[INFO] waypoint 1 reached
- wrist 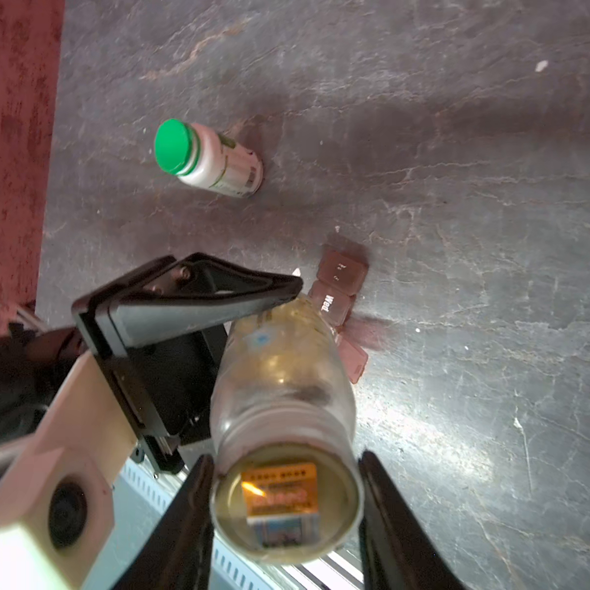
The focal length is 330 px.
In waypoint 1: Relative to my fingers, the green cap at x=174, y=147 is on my left.
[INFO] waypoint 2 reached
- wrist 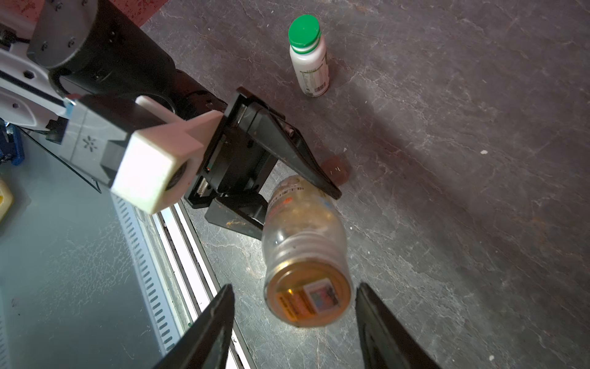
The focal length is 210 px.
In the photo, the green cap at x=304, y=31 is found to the right of the gripper.
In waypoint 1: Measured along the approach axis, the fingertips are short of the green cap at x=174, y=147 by 9.1 inches.
